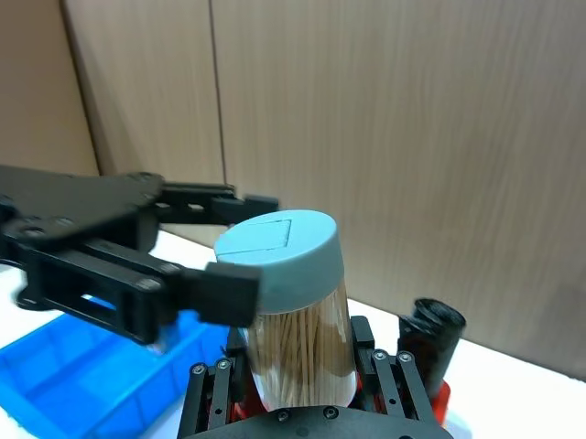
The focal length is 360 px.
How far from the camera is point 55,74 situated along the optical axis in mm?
750

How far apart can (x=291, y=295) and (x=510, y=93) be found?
0.392m

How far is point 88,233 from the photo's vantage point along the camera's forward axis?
113 mm

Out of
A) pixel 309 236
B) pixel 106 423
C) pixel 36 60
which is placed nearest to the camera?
pixel 309 236

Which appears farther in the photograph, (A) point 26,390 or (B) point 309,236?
(A) point 26,390

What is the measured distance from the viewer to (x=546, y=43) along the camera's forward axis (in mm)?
354

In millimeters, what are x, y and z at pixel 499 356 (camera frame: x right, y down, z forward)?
(285, 188, 490)

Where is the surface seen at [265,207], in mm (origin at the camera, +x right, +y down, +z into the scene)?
(-13, -7, 189)

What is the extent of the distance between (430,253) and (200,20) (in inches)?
19.73

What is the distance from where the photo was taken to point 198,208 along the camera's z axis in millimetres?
190

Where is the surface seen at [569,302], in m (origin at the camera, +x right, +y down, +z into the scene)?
(0.331, 0.098, 0.426)

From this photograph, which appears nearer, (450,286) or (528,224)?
(528,224)

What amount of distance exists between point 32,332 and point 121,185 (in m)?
0.386

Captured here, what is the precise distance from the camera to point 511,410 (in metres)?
0.414

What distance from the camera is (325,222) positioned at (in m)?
0.133

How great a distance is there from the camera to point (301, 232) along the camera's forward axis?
12.7 centimetres

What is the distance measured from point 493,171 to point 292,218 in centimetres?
37.1

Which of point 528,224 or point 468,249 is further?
point 468,249

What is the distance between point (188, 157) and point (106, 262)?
24.69 inches

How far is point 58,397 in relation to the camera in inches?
16.65

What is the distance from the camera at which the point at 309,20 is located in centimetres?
47.7

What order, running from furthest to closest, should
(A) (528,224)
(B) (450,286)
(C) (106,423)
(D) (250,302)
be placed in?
(B) (450,286), (A) (528,224), (C) (106,423), (D) (250,302)

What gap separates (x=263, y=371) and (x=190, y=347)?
1.052 ft
